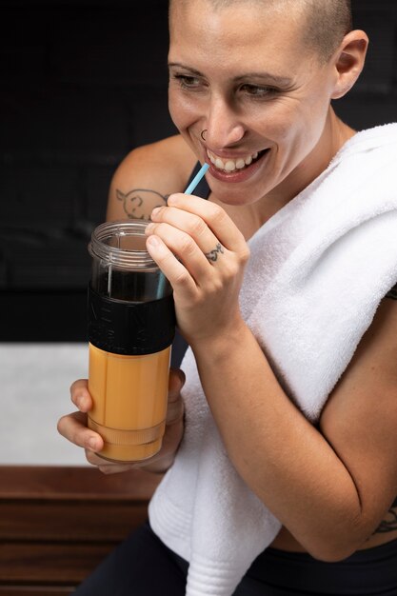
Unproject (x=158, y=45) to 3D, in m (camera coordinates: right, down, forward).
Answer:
(-0.09, -0.59, 2.11)

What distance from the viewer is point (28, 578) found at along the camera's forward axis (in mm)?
1588

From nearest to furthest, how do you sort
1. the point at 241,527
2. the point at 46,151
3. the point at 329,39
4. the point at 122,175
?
the point at 329,39, the point at 241,527, the point at 122,175, the point at 46,151

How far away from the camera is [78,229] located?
2.35 meters

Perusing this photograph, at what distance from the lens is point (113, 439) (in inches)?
39.5

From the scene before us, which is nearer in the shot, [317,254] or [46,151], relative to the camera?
[317,254]

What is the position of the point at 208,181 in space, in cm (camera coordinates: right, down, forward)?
(1, -13, 101)

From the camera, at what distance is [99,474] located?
1616 millimetres

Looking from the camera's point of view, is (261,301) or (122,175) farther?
(122,175)

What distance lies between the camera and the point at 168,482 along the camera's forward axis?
1.27m

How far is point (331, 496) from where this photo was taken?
0.99m

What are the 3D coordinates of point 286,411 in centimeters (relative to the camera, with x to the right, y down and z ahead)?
(10, 13, 99)

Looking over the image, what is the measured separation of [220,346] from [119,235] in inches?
6.3

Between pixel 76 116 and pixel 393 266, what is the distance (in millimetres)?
1423

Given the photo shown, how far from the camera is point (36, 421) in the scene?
2295mm

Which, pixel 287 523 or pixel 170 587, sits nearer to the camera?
pixel 287 523

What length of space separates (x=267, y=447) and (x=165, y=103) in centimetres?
137

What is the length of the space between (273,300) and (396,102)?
132 centimetres

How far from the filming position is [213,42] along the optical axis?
878 millimetres

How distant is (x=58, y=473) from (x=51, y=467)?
0.08ft

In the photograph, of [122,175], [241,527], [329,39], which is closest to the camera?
[329,39]

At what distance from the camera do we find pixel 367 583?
120 centimetres

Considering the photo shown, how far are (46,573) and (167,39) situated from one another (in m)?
1.22
